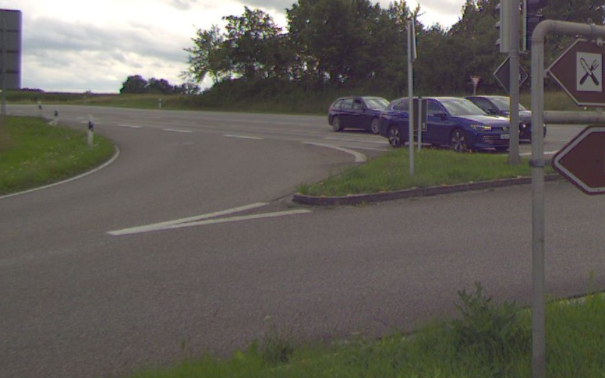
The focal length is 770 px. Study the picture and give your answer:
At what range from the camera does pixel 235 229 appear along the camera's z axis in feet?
30.6

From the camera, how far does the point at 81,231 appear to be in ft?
31.4

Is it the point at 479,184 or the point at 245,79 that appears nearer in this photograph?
the point at 479,184

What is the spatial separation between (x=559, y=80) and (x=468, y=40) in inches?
2164

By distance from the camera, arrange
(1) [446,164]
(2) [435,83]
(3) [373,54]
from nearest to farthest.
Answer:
(1) [446,164]
(2) [435,83]
(3) [373,54]

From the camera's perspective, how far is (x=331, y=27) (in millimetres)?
67939

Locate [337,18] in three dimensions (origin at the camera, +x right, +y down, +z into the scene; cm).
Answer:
(307, -1454, 6782)

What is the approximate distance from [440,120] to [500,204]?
35.0 ft

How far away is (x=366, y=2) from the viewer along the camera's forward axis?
7225 cm

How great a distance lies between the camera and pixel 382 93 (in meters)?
62.6

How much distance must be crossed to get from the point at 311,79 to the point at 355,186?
204 ft

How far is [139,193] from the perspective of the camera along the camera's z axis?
13107 millimetres

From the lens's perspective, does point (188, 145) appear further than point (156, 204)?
Yes

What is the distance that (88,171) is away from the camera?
56.9ft

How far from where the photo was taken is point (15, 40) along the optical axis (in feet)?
137

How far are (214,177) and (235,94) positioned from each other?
209ft

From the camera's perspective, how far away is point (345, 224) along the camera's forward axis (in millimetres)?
9301

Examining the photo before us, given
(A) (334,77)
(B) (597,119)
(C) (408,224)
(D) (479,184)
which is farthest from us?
(A) (334,77)

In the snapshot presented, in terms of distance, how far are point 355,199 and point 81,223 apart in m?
3.68

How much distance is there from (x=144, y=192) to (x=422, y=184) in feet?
14.6

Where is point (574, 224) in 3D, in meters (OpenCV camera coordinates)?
(3.19, 0.43, 8.74)

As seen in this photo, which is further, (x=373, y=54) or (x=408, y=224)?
(x=373, y=54)

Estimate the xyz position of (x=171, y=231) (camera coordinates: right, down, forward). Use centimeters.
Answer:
(-144, 44, 933)
